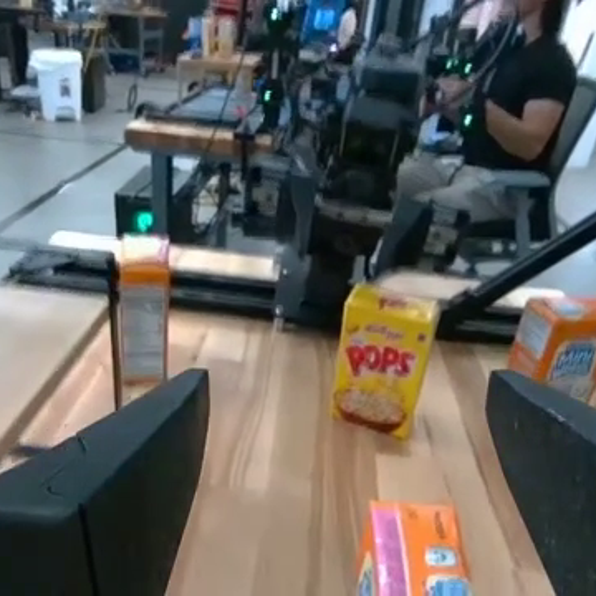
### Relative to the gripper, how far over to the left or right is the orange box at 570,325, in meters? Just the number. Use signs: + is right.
0.215

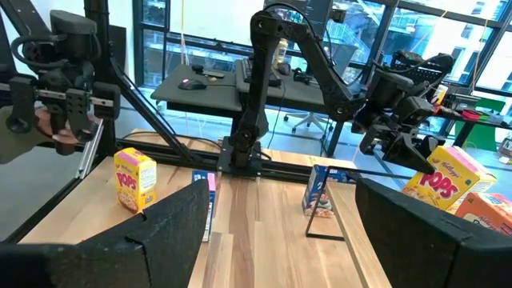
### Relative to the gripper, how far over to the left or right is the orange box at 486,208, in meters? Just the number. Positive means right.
0.248

